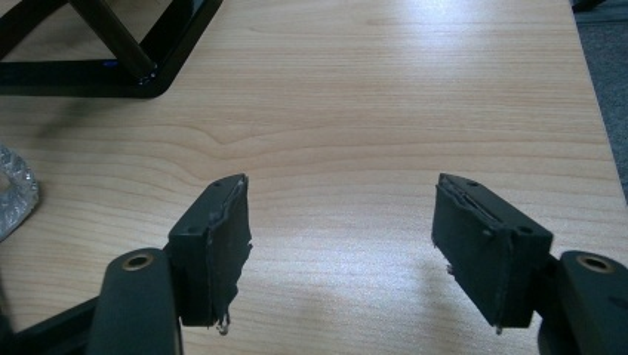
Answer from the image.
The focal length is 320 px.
<question>Calculate the distance from the point at (624,224) to the point at (356,71). Measure in cm.</question>
<answer>About 14.7 centimeters, straight-line.</answer>
<question>Calculate the distance from the point at (522,120) to the point at (242,278). Measure in cm.</question>
<answer>About 15.4 centimeters, straight-line.</answer>
<question>Calculate the distance from the point at (288,298) to the point at (166,153). Measure in cm.</question>
<answer>About 12.0 centimeters, straight-line.</answer>
<question>Let me know the depth of the point at (522,120). Measure in cm.</question>
<answer>I'd estimate 15.7 centimeters.</answer>
<question>Work out how far the point at (166,153) is from the camera's viewpoint. Measure in cm.</question>
<answer>Around 19.8 centimeters.</answer>
<question>Report the depth value at the point at (470,51). Measure in cm.</question>
<answer>Depth: 18.7 centimeters.</answer>
<question>how much deeper in the frame is the point at (356,71) than the point at (624,224)
Measure in cm.</question>
<answer>7.4 centimeters more distance.</answer>
